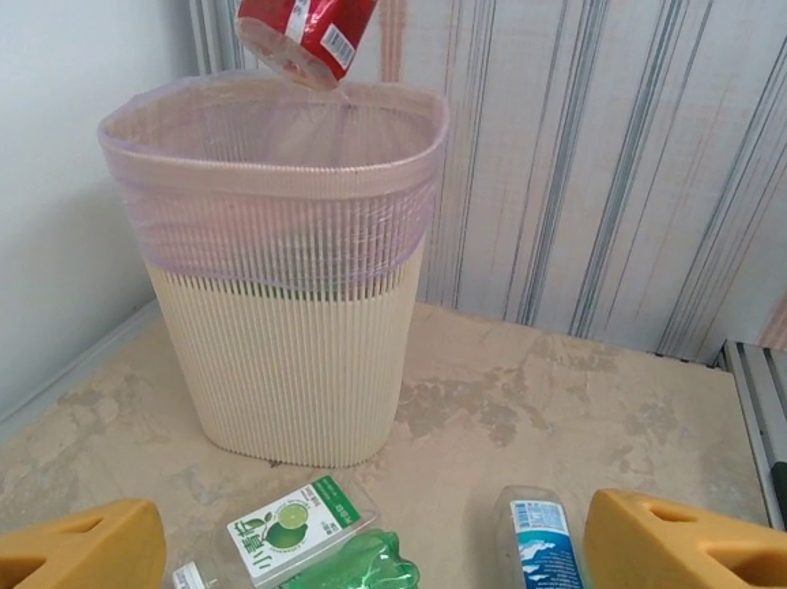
I'm curious how long the lime label at pixel (290, 527) is. Use a full sentence.
Answer:
Along its longest axis, the lime label at pixel (290, 527) measures 9.1 centimeters.
Please tell me the depth of the lime label at pixel (290, 527) as seen from the camera. Use a full sentence.
Answer:
The lime label at pixel (290, 527) has a depth from the camera of 41.1 centimeters.
